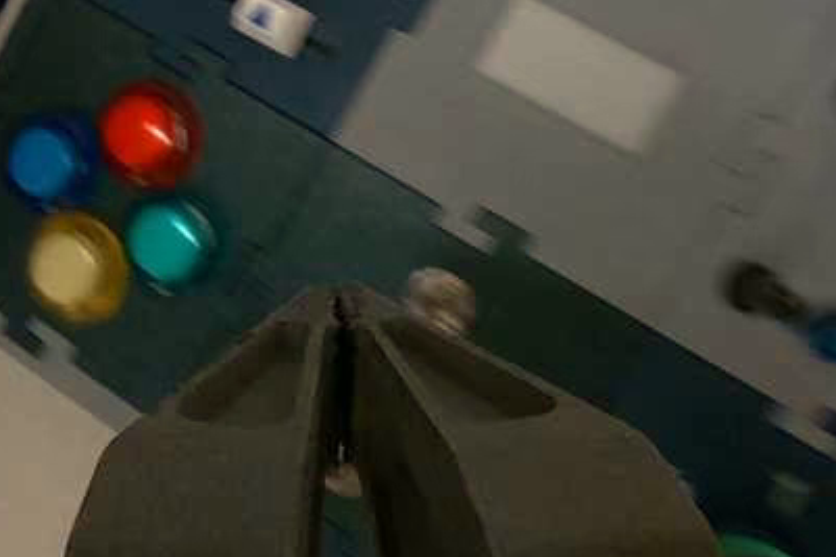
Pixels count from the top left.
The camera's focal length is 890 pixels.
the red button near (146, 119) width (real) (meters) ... 0.029
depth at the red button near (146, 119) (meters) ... 0.258
